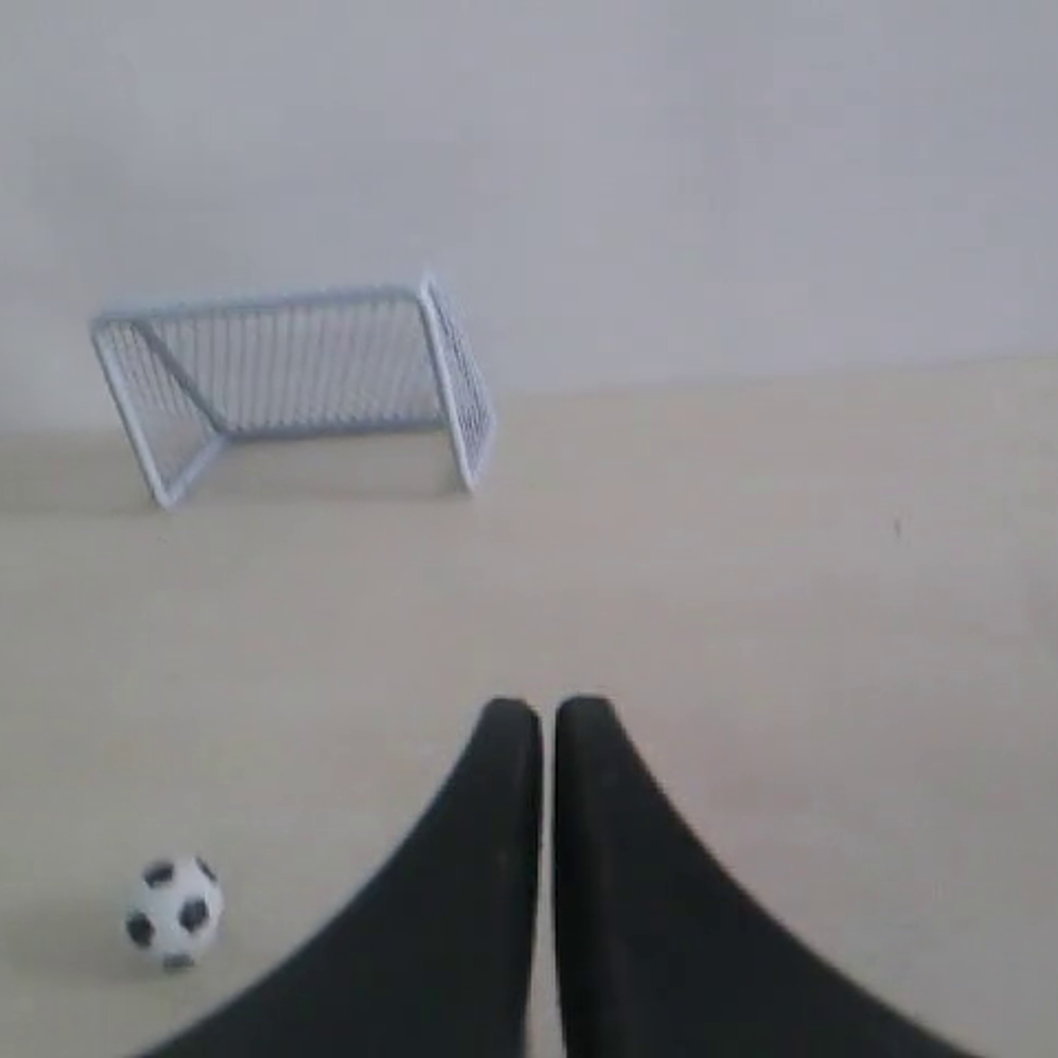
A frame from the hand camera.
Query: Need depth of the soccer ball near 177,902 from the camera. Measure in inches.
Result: 14.6 in
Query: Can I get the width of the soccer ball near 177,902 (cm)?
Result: 3.0 cm
